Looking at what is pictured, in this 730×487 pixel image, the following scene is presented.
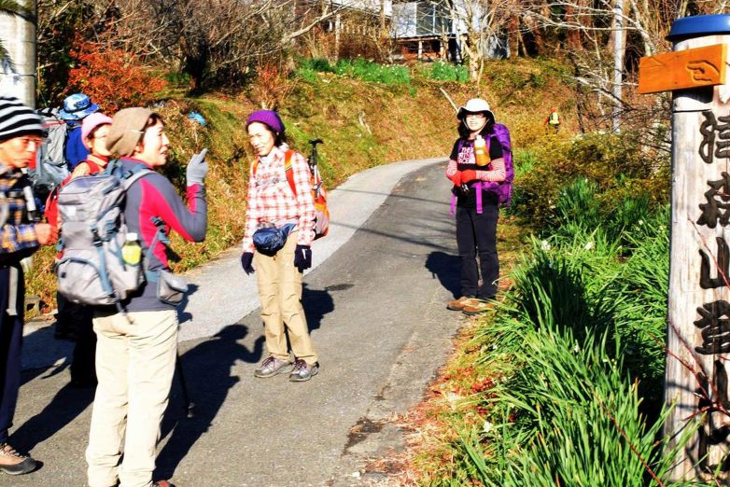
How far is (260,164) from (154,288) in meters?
1.90

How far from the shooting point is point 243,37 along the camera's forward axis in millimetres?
17792

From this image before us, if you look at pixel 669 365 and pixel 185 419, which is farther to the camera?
pixel 185 419

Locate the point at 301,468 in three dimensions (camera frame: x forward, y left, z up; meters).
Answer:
(4.38, 0.34, -1.19)

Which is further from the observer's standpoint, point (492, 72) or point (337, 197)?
point (492, 72)

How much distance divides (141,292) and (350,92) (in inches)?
794

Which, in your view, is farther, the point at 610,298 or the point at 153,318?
the point at 610,298

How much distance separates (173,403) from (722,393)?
11.3ft

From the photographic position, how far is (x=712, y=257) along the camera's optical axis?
318cm

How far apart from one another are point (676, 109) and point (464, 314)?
405 centimetres

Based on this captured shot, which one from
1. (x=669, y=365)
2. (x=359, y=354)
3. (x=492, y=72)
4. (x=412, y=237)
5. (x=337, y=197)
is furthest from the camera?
(x=492, y=72)

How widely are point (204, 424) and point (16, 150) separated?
76.8 inches

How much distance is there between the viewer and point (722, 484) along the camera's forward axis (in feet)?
10.8

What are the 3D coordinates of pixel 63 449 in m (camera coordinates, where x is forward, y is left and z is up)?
(4.74, 1.71, -1.17)

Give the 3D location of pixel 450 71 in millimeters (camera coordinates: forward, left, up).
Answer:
(29143, -3052, 6150)

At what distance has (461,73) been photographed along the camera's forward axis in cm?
2941

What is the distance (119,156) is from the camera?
3.92 m

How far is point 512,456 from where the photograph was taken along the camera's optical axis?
381 cm

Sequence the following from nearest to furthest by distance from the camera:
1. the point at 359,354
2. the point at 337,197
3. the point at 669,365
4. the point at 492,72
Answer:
the point at 669,365 < the point at 359,354 < the point at 337,197 < the point at 492,72

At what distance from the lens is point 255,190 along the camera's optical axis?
559 cm

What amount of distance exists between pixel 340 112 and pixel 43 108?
12548 millimetres

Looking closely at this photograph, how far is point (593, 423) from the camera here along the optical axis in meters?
3.43

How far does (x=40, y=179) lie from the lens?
6.90m
